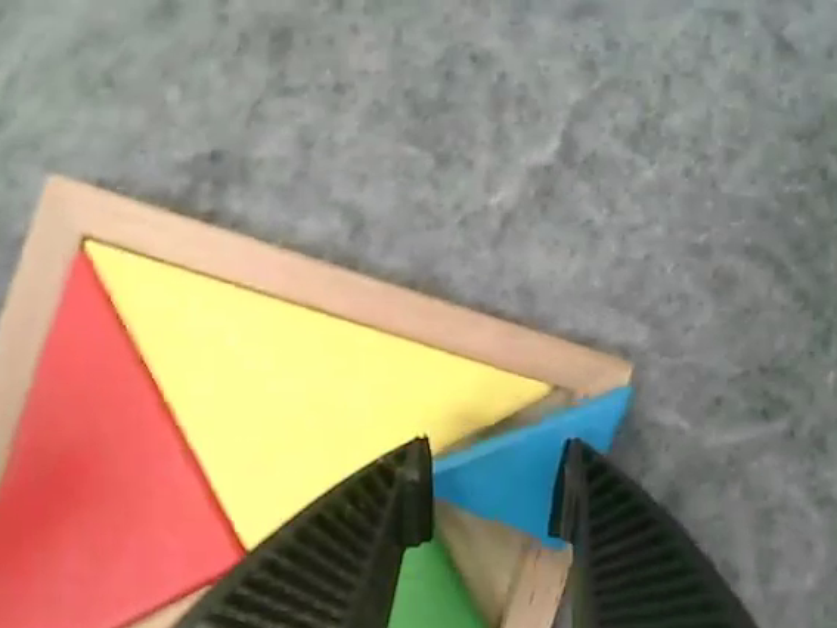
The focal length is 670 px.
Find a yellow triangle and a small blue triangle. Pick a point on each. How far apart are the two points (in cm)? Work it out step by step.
Yellow triangle: at (285, 395), depth ≈ 13.5 cm
Small blue triangle: at (502, 479), depth ≈ 13.3 cm
Offset across the image ≈ 4.7 cm
Depth offset = 13.5 − 13.3 = 0.2 cm
Straight-line distance = √(offset across the image² + depth offset²) = √(4.7² + 0.2²) = 4.7 cm
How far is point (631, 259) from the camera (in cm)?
14.3
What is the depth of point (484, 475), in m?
0.133
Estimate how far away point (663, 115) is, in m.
0.143
